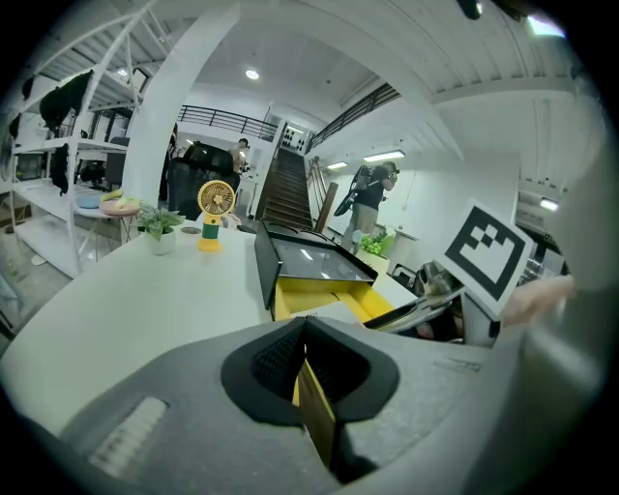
Question: Determine whether the spot at pixel (x=437, y=228) is positioned at a distance of less than 86cm from the camera.
Answer: no

Question: Can you tell how far the spot at pixel (x=185, y=280) is from the camera, in centimetres? Reply in plain English.
Answer: The spot at pixel (x=185, y=280) lies at roughly 18.2cm from the camera.

Question: What depth would a depth sensor at the camera report for the spot at pixel (x=182, y=258), in centimetres? Reply in plain English.
Answer: The spot at pixel (x=182, y=258) has a depth from the camera of 22.5cm.

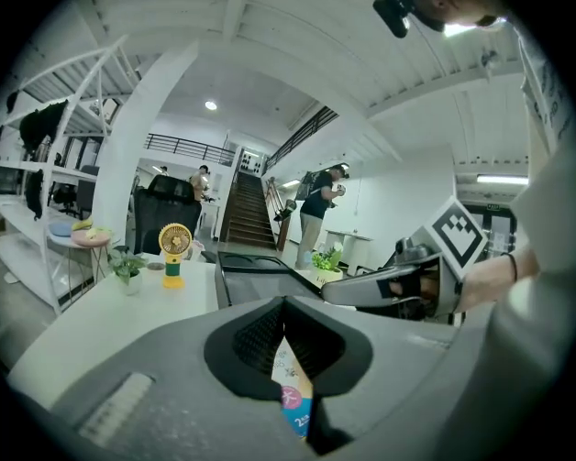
Question: Determine whether the spot at pixel (x=383, y=188) is positioned at a distance of less than 400cm from the camera.
Answer: yes

Question: Can you tell how far the spot at pixel (x=323, y=138) is from the camera, in centimetres? Reply in plain English.
Answer: The spot at pixel (x=323, y=138) lies at roughly 254.8cm from the camera.

Question: What depth would a depth sensor at the camera report for the spot at pixel (x=355, y=115), in centimetres? Reply in plain English.
Answer: The spot at pixel (x=355, y=115) has a depth from the camera of 148.6cm.

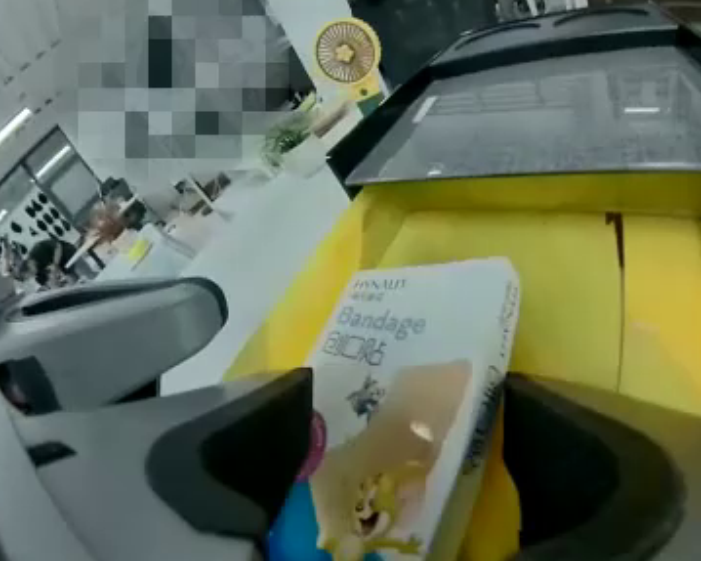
Question: Determine whether the spot at pixel (x=653, y=255) is positioned at a distance of less than 4.1cm from the camera.
Answer: no

Question: Can you tell how far the spot at pixel (x=625, y=239) is from the camera, in centimetres? Reply in plain English.
Answer: The spot at pixel (x=625, y=239) lies at roughly 10.5cm from the camera.

Question: What depth would a depth sensor at the camera report for the spot at pixel (x=248, y=270), in centimetres? Reply in plain English.
Answer: The spot at pixel (x=248, y=270) has a depth from the camera of 29.6cm.

